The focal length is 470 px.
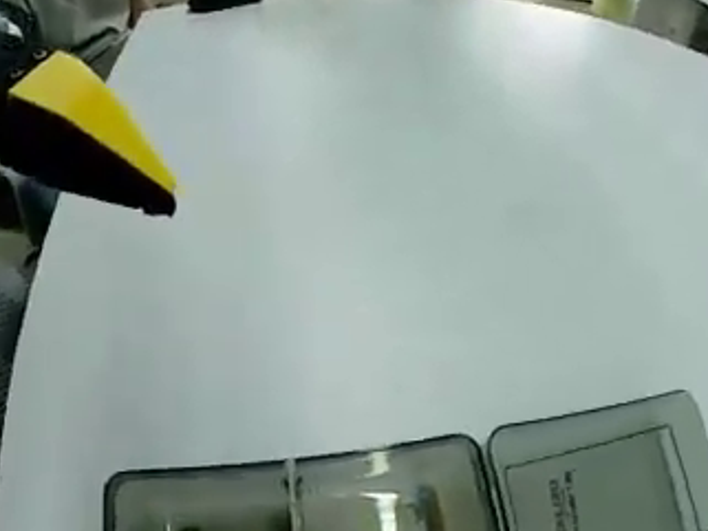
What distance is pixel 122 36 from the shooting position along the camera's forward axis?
2.525 ft

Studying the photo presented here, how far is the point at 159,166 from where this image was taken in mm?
97

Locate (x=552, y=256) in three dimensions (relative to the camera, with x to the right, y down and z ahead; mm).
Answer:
(116, -9, 255)

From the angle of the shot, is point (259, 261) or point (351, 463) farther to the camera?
point (259, 261)

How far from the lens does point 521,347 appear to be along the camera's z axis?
8.40 inches

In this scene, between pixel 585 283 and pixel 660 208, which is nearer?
pixel 585 283

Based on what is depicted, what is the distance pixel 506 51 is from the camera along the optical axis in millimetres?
462

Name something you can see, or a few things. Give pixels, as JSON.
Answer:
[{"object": "divider", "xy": [296, 523]}, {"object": "open box", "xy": [204, 512]}]

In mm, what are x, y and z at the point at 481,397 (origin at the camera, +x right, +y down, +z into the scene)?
(57, 56, 194)

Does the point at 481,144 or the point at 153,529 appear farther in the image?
the point at 481,144

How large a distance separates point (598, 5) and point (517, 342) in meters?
4.276

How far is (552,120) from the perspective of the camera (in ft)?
1.196

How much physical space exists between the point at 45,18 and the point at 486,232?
0.779 metres

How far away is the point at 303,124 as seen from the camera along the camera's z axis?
1.069ft

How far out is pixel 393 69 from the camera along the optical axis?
1.308ft

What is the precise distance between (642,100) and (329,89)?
0.366 metres

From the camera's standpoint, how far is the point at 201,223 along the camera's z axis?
25.4cm

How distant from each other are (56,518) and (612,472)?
0.229m
